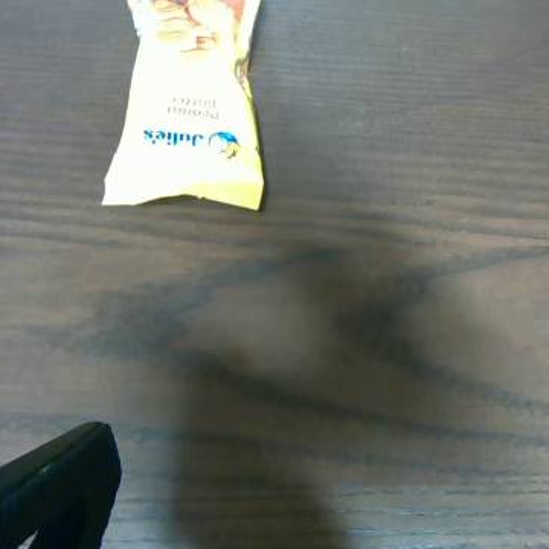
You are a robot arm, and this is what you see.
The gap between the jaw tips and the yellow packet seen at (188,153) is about 154 millimeters.
